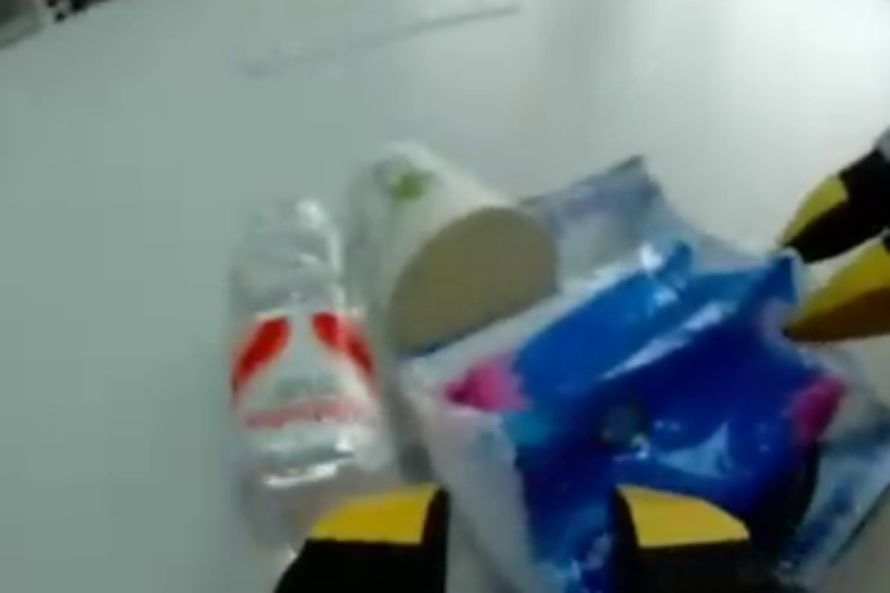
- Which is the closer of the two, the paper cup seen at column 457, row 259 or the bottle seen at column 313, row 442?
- the bottle
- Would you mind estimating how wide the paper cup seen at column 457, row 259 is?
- ~58 mm
